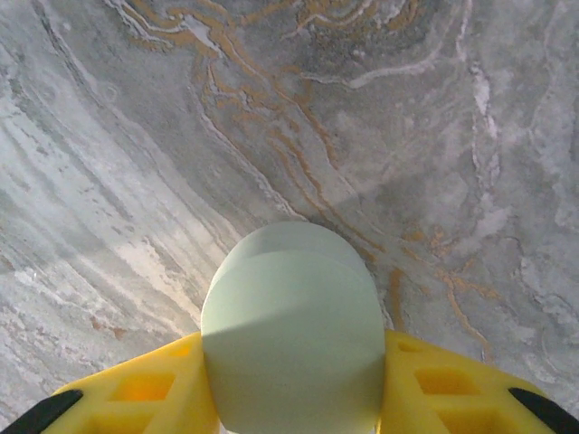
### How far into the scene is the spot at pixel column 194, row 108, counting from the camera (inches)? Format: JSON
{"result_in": 3.4}

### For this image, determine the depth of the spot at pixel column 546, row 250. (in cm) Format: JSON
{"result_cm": 9.1}

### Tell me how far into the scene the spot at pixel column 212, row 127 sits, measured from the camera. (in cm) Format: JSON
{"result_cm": 8.8}

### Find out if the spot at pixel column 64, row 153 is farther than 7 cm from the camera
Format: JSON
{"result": true}

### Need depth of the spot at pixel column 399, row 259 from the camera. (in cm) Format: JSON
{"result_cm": 9.5}

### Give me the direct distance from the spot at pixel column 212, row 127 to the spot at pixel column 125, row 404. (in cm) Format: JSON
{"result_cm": 6.2}

